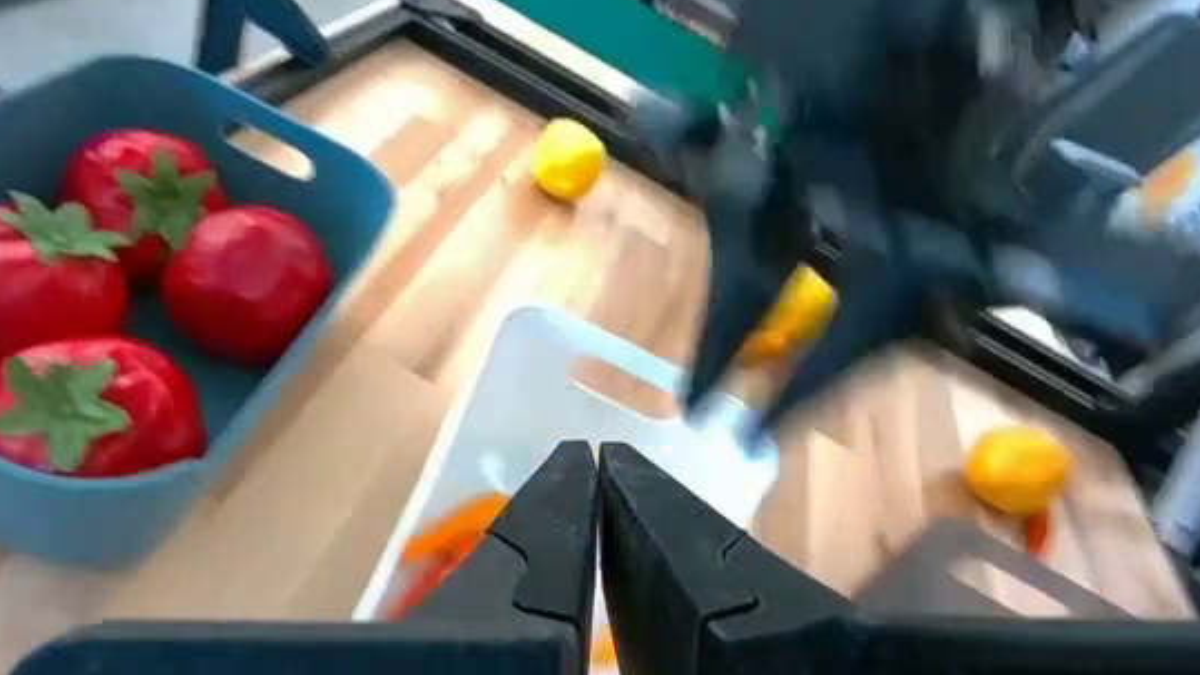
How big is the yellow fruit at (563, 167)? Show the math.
Actual span ≈ 5.5 cm
Endpoints: (551, 194), (584, 127)
Apparent span = sqrt((584 - 551)^2 + (194 - 127)^2) = 75 px
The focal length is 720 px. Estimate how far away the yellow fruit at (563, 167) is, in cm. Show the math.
Distance from the camera = focal length * actual span / apparent span = 720 * 5.5 / 75 = 52.8 cm
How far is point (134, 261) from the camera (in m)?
0.296
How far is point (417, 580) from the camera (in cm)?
28.8
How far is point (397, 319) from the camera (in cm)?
39.1
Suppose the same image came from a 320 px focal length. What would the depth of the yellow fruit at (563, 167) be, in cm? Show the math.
Distance from the camera = focal length * actual span / apparent span = 320 * 5.5 / 75 = 23.5 cm
